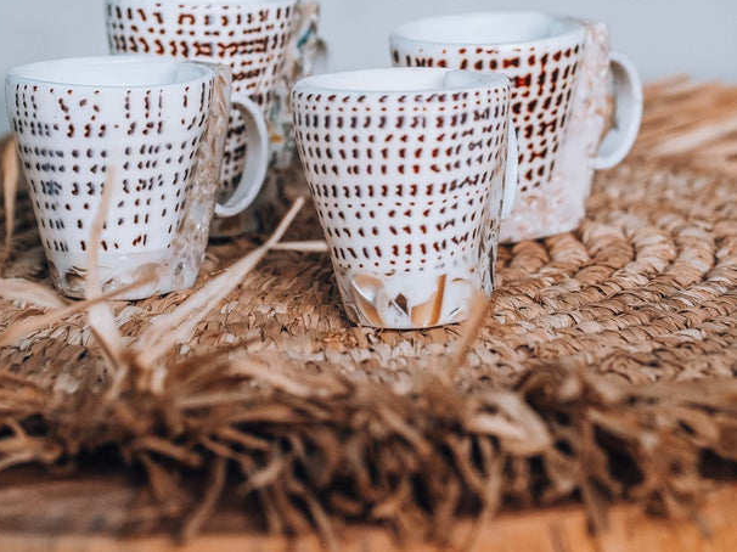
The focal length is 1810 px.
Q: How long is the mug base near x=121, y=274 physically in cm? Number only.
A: 5.5
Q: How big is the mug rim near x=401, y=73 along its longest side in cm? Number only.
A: 7.9
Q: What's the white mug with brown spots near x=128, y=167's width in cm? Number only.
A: 8.9
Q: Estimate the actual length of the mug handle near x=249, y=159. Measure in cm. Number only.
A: 4.5
